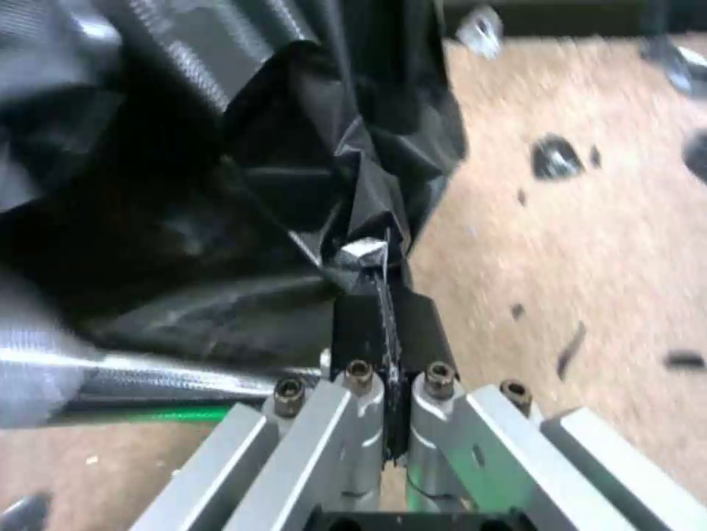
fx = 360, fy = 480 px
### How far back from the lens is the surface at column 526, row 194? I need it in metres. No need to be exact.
0.42

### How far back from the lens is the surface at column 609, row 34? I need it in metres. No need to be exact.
0.49

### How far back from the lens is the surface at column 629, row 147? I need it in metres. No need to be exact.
0.42

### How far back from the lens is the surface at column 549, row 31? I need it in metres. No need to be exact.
0.50

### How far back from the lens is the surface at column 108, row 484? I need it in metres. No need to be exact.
0.34

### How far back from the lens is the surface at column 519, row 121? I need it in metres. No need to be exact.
0.46

